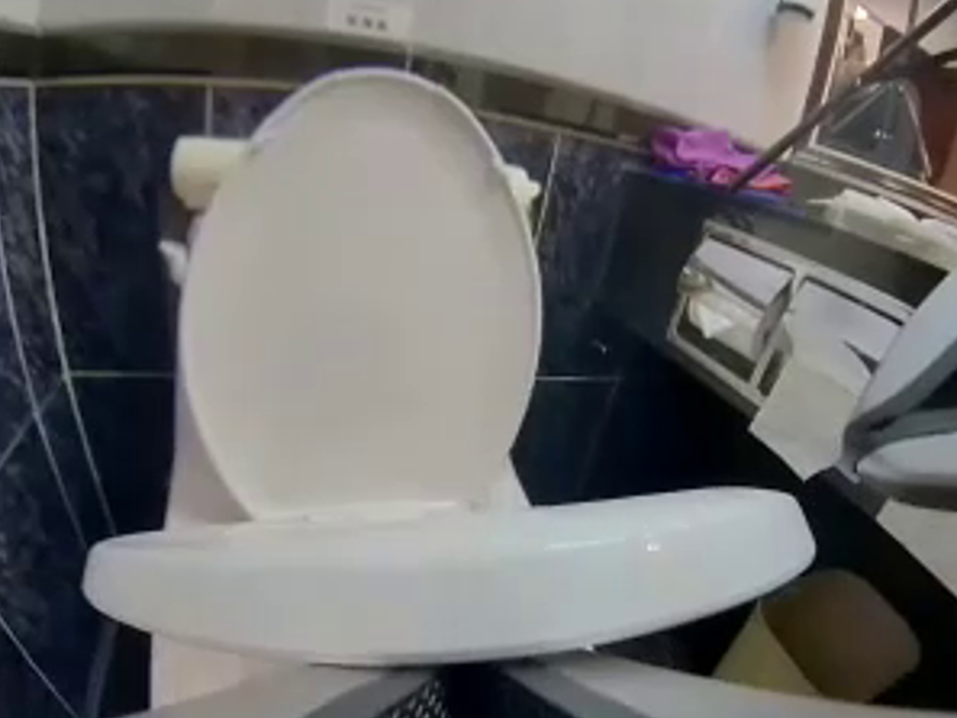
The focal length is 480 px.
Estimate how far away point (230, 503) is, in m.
0.489
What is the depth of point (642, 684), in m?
0.079
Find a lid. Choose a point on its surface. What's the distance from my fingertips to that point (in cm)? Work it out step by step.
Where the fingertips would meet: at (492, 615), depth ≈ 11.0 cm
Lid: at (359, 336), depth ≈ 46.4 cm
Forward = object depth - fingertip depth = 46.4 - 11.0 = 35.4 cm
Right of the fingertips ≈ -10.4 cm
Down from the fingertips ≈ -10.7 cm
Distance = √(forward² + right² + down²) = √(35.4² + (-10.4)² + (-10.7)²) = 38.4 cm
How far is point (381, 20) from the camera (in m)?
0.503
